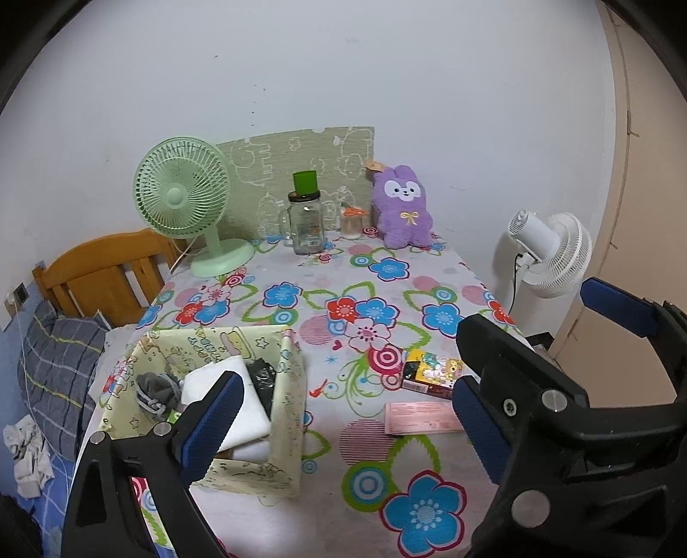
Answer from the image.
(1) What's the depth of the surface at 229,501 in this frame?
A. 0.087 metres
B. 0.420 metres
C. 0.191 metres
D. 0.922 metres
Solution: C
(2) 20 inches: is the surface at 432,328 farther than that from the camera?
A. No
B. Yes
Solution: A
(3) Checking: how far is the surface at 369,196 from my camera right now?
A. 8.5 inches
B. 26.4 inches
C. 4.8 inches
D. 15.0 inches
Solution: B
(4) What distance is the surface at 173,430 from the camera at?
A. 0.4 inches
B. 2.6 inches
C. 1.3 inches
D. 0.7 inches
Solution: B
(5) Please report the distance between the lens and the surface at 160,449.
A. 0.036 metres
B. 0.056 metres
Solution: B
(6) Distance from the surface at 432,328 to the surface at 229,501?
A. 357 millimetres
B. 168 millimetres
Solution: A
